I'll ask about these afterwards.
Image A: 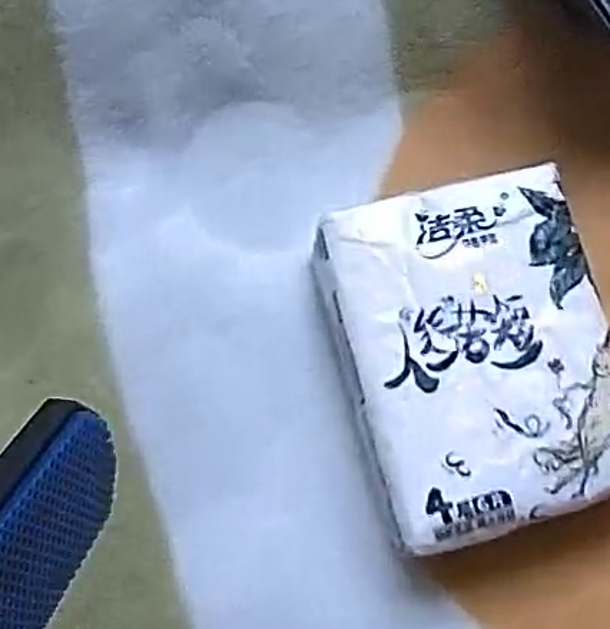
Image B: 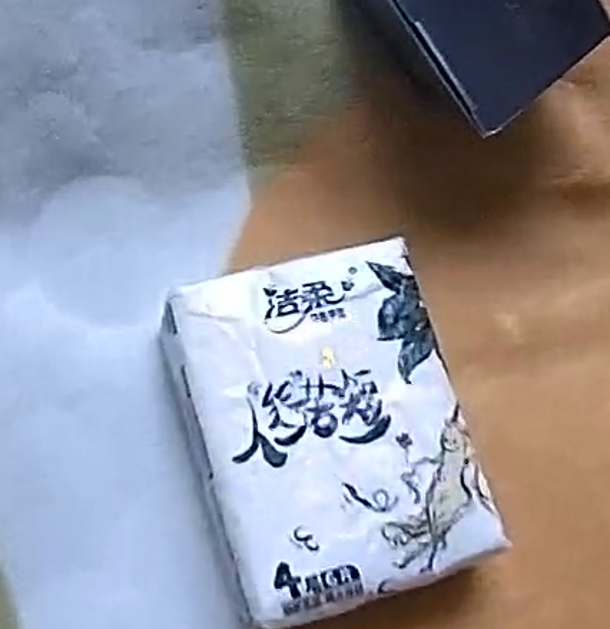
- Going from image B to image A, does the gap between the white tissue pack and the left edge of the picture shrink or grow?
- Grow
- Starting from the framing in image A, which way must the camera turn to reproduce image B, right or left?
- Right
